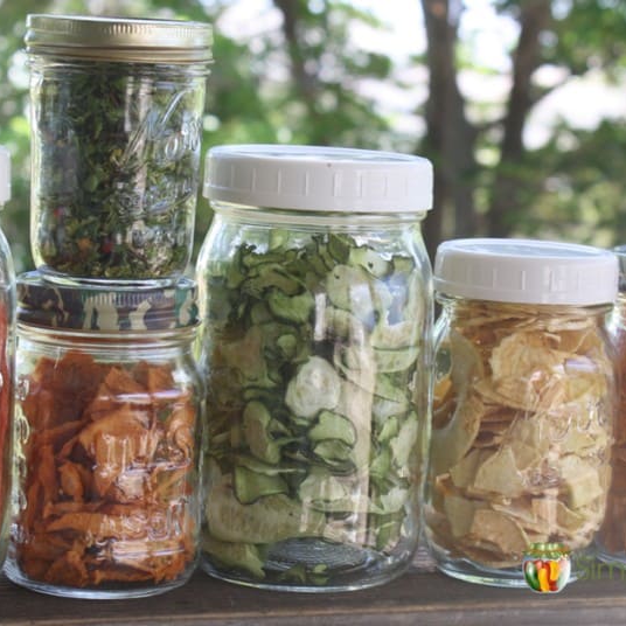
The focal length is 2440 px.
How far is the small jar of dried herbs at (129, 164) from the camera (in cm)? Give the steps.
Edge pixels: (118, 18), (118, 280)
Actual span: about 9.9 cm
Span in the image = 280 - 18 = 262 px
Distance from the camera = focal length * actual span / span in the image = 2440 * 9.9 / 262 = 92.2 cm
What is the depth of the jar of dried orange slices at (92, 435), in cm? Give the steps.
Edge pixels: (114, 279), (100, 599)
Actual span: about 12.0 cm
Span in the image = sqrt((114 - 100)^2 + (599 - 279)^2) = 320 px
Distance from the camera = focal length * actual span / span in the image = 2440 * 12.0 / 320 = 91.5 cm
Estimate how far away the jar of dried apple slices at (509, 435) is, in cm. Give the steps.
Edge pixels: (528, 238), (513, 588)
Actual span: about 13.6 cm
Span in the image = sqrt((528 - 513)^2 + (588 - 238)^2) = 350 px
Distance from the camera = focal length * actual span / span in the image = 2440 * 13.6 / 350 = 94.8 cm
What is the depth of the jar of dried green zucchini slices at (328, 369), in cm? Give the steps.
Edge pixels: (314, 145), (314, 593)
Actual span: about 17.1 cm
Span in the image = 593 - 145 = 448 px
Distance from the camera = focal length * actual span / span in the image = 2440 * 17.1 / 448 = 93.1 cm
